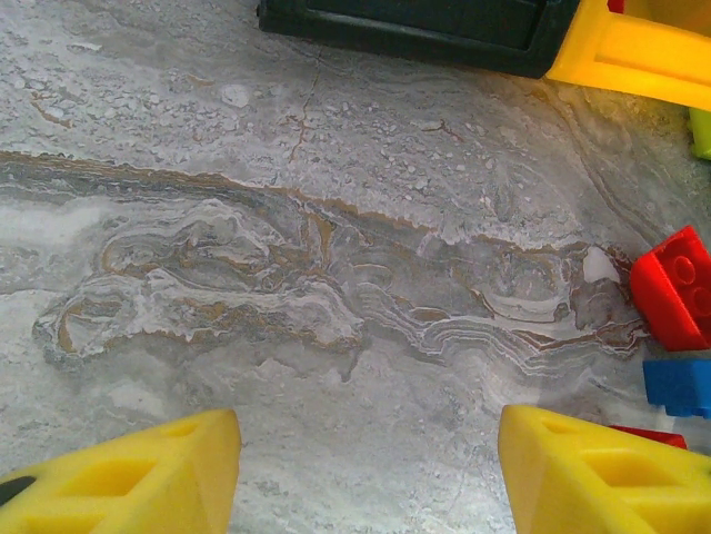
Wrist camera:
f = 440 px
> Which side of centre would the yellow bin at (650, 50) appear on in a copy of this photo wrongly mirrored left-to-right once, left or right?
left
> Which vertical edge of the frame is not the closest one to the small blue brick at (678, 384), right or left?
left
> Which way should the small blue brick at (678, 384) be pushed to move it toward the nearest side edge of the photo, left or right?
right
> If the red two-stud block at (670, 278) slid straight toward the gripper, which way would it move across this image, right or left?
left
